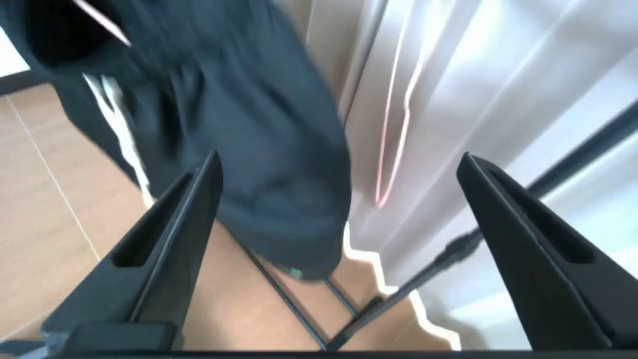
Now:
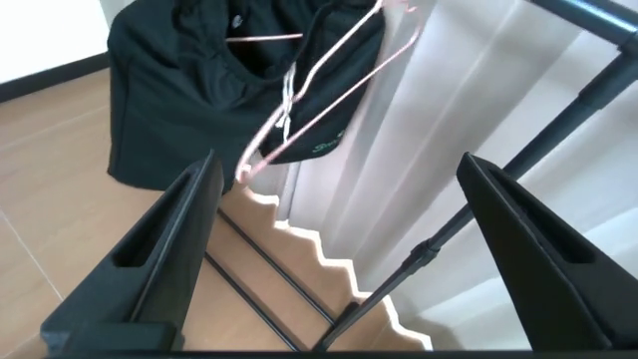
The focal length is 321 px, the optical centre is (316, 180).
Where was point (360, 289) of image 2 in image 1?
[386, 283]
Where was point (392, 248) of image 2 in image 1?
[423, 245]
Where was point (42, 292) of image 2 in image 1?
[85, 257]
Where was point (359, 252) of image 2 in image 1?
[387, 247]
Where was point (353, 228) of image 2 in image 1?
[383, 222]
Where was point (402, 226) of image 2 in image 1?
[435, 223]
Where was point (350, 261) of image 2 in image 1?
[377, 256]
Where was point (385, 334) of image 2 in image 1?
[410, 330]
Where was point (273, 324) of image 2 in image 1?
[296, 310]
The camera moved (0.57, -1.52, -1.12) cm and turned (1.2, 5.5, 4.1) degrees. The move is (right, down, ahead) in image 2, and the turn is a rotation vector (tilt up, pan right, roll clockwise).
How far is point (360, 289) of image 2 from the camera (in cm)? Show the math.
Match in image 1: (386, 283)
Lens distortion: small
Corrected for the turn = (386, 283) rotated by (-1.2, -5.5, -4.1) degrees = (362, 284)
Parallax in y = 284 - 289 = -5 px, too small to triangulate
Depth by eye ≈ 124.5 cm
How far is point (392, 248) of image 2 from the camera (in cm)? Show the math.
Match in image 1: (423, 245)
Lens distortion: small
Corrected for the turn = (423, 245) rotated by (-1.2, -5.5, -4.1) degrees = (395, 244)
Parallax in y = 244 - 248 = -4 px, too small to triangulate
Depth by eye ≈ 104.3 cm
